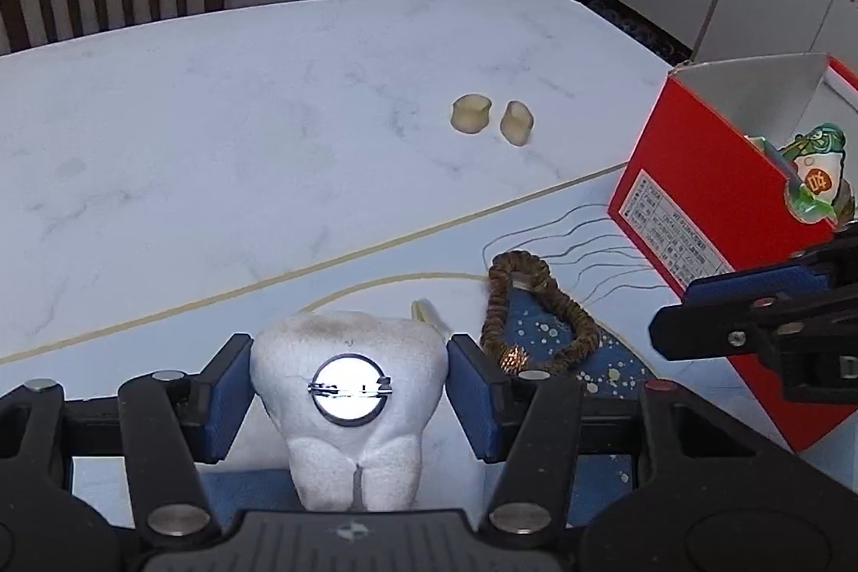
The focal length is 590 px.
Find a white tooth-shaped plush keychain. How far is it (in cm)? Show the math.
Location: (349, 387)
Opposite edges: (267, 411), (434, 411)
Apparent span = 434 - 267 = 167 px
True span ≈ 4.0 cm
Depth = focal length * true span / apparent span = 590 * 4.0 / 167 = 14.1 cm
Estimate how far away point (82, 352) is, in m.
0.26
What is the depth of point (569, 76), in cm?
48.7
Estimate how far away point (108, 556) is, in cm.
5.0
